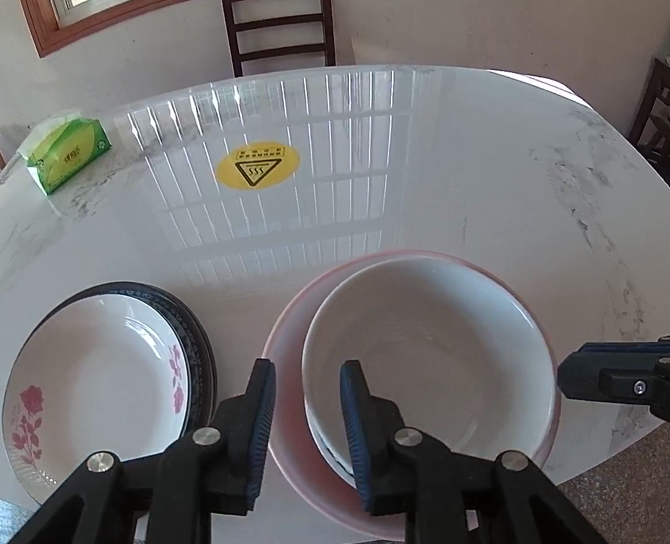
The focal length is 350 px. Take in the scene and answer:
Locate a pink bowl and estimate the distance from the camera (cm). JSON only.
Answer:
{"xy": [289, 430], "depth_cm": 13.5}

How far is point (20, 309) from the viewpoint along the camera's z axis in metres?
0.27

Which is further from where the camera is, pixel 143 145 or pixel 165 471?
pixel 143 145

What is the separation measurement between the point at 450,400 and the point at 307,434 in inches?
3.09

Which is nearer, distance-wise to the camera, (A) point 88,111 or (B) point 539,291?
(B) point 539,291

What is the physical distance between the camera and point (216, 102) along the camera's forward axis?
0.52 metres

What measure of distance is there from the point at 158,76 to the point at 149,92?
0.07 m

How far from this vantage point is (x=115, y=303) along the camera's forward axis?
0.23 m

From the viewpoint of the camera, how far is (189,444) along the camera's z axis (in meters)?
0.07

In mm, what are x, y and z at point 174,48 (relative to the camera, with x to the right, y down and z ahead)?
(-517, -756, 915)

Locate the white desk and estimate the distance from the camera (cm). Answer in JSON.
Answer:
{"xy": [369, 201], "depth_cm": 34.9}

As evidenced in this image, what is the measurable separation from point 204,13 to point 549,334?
47.98 inches

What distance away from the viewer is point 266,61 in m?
1.03

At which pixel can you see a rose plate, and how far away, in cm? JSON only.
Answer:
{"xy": [99, 384], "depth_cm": 21.4}

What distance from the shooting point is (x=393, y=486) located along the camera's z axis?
6.7 centimetres

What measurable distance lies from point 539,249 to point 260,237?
274 millimetres

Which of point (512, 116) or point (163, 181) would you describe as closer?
point (163, 181)

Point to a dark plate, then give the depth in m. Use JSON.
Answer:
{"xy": [196, 338], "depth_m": 0.227}

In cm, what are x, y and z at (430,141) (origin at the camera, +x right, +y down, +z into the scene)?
(12.6, -16.8, 42.2)

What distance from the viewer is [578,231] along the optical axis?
325 mm

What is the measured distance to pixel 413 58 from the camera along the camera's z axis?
112.8 cm

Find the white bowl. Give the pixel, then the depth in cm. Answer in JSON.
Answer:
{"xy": [430, 366], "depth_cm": 17.7}
